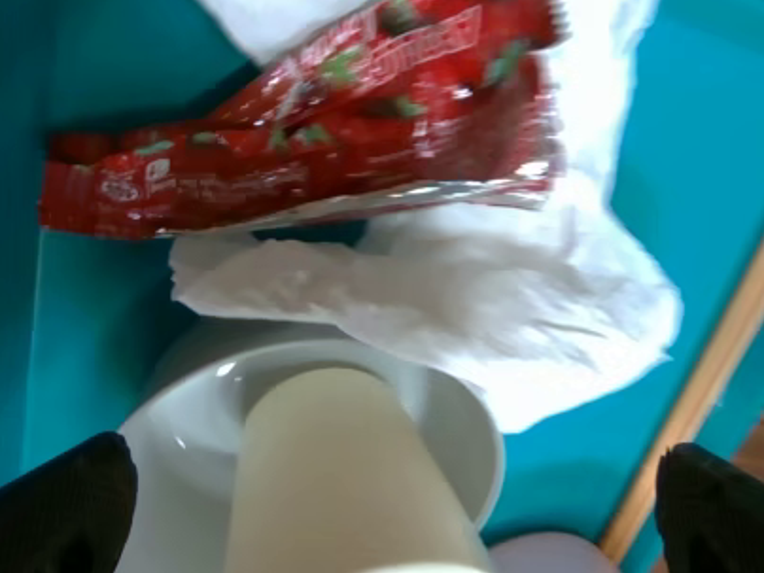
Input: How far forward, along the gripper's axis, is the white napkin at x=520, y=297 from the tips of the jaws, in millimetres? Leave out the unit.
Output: 70
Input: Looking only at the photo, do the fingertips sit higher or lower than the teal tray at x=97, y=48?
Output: lower
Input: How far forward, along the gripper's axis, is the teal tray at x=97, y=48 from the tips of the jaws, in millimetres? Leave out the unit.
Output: 88
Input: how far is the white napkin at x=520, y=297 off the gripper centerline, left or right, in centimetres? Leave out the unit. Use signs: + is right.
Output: +3.3
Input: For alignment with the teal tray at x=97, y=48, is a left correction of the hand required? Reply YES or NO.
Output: YES
